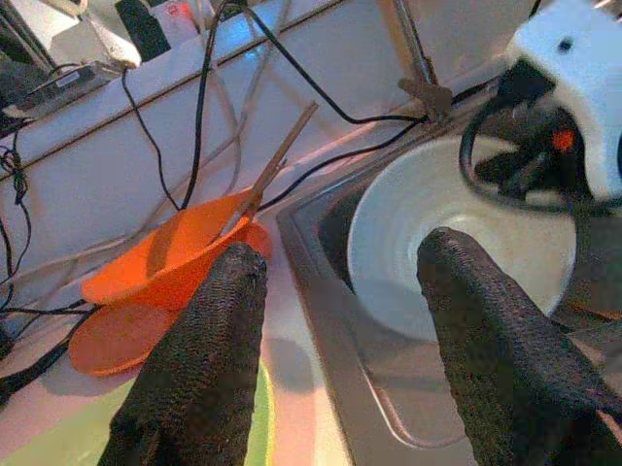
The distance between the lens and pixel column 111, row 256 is 0.547 m.
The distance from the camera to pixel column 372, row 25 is 0.525 m.
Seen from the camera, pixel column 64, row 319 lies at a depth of 0.515 m.
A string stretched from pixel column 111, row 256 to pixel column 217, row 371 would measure 0.549 m.
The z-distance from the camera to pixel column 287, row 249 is 0.417 m.
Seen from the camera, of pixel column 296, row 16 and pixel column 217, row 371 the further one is pixel column 296, row 16.
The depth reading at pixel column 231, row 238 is 0.351 m.
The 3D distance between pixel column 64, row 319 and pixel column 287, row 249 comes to 0.328 m.
